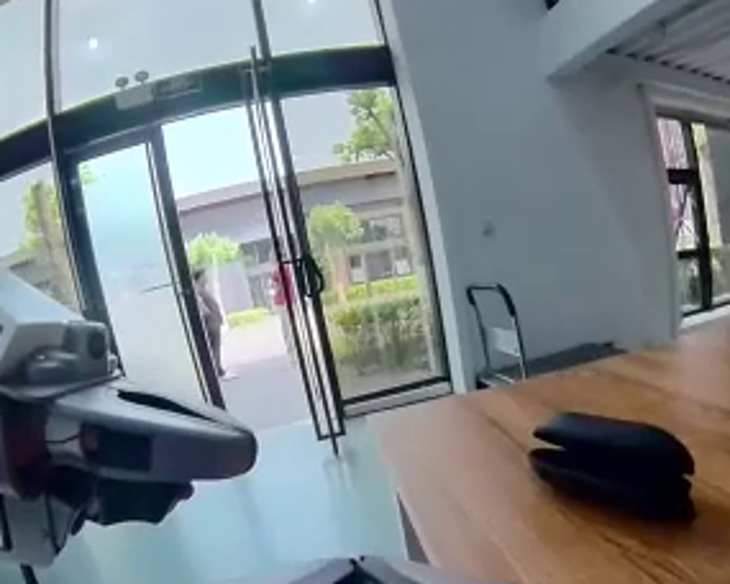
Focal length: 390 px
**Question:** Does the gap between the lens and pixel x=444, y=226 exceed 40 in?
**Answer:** Yes.

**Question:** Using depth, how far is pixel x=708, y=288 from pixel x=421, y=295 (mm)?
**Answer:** My estimate is 2841 mm.

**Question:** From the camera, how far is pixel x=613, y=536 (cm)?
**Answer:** Its depth is about 22.9 cm.

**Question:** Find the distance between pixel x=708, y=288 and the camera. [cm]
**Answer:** Its depth is about 303.8 cm.

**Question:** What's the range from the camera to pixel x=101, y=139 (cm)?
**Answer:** Pixel x=101, y=139 sits about 230.8 cm away.

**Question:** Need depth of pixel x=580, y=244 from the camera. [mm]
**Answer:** 2554 mm or so.

